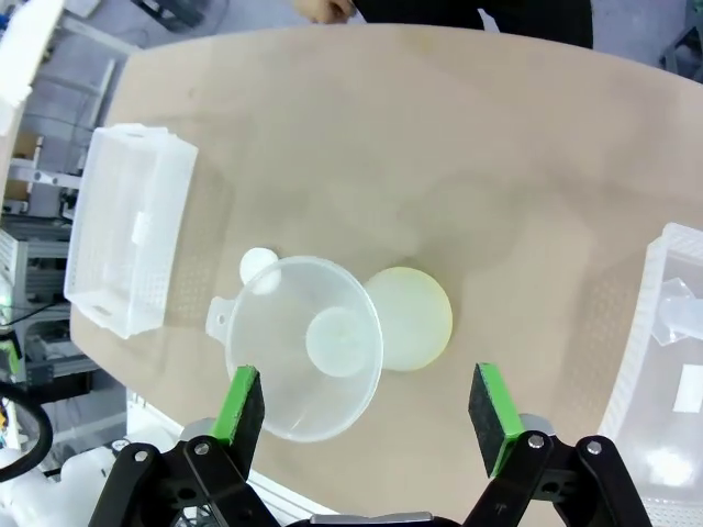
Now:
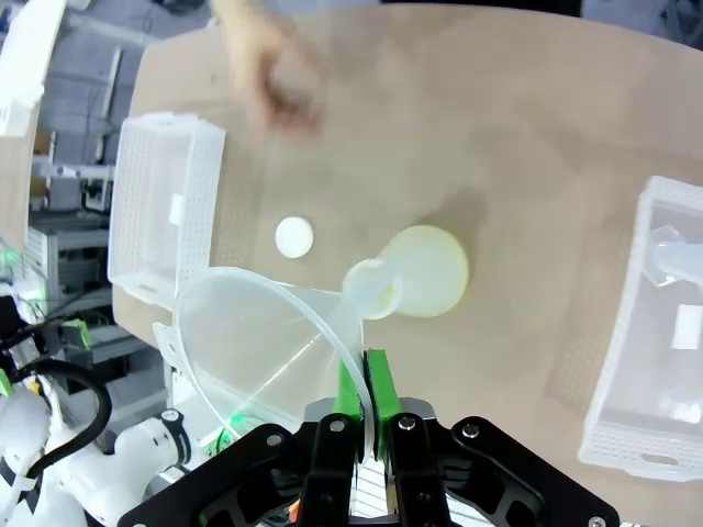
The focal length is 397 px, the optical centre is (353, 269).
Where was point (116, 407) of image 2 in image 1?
[76, 425]
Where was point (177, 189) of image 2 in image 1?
[142, 206]
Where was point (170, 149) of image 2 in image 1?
[140, 163]
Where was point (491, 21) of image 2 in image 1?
[494, 45]
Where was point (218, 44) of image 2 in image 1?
[200, 54]
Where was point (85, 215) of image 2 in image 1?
[61, 225]
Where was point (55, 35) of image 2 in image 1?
[48, 37]
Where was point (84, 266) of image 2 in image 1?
[55, 276]
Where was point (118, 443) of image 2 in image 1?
[64, 470]
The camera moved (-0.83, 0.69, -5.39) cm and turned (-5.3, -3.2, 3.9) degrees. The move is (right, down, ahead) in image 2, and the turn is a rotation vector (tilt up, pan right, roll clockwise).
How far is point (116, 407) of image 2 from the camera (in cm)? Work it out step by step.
In image 1: (76, 425)
Lens distortion: too large to triangulate
Depth by eye: about 237.5 cm
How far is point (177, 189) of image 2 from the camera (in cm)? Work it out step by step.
In image 1: (142, 206)
Lens distortion: too large to triangulate
Depth by eye: about 63.2 cm
